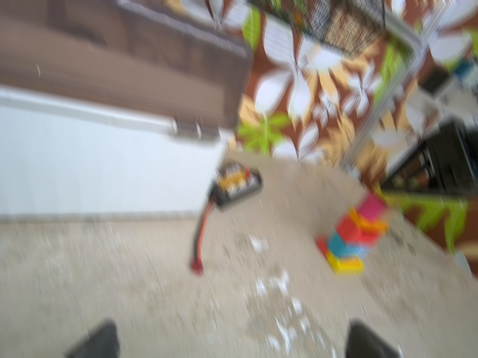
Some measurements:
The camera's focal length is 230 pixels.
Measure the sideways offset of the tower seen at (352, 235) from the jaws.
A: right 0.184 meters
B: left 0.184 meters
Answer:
A
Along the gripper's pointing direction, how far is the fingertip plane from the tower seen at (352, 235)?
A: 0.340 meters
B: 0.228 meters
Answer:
B
